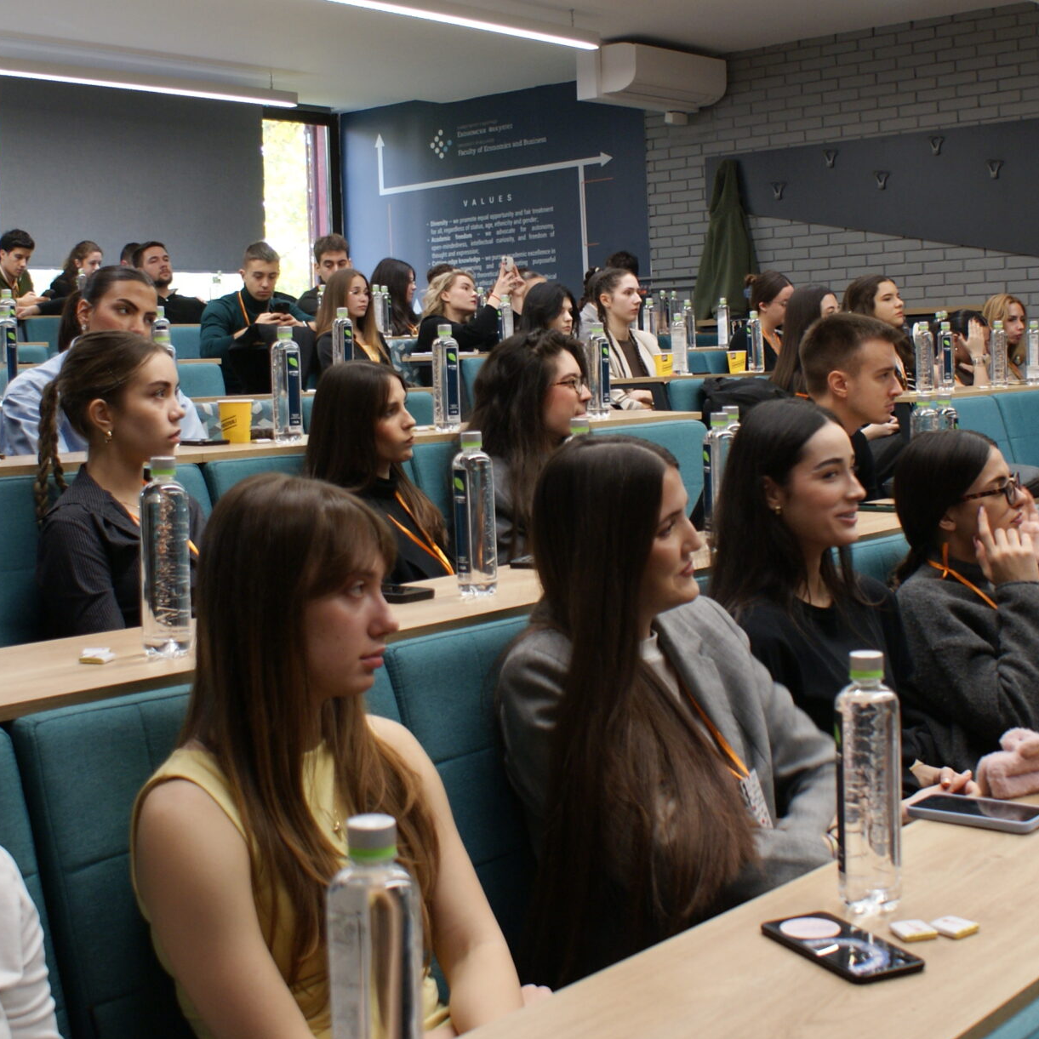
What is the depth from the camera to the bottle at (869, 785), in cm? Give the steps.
Edges: (867, 649), (871, 916)
Real span parallel to the image plane ≈ 25.1 cm
Span in pixels = √((871 - 867)² + (916 - 649)²) = 267 px
Focal length ≈ 1630 px
Distance from the camera = focal length × real span / span in pixels = 1630 × 25.1 / 267 = 153.2 cm
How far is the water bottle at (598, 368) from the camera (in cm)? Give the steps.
Edges: (595, 330), (602, 419)
Real span parallel to the image plane ≈ 23.5 cm
Span in pixels = √((602 - 595)² + (419 - 330)²) = 89 px
Distance from the camera = focal length × real span / span in pixels = 1630 × 23.5 / 89 = 430.4 cm
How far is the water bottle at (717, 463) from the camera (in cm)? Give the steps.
Edges: (739, 406), (708, 522)
Real span parallel to the image plane ≈ 23.3 cm
Span in pixels = √((739 - 708)² + (522 - 406)²) = 120 px
Distance from the camera = focal length × real span / span in pixels = 1630 × 23.3 / 120 = 316.5 cm
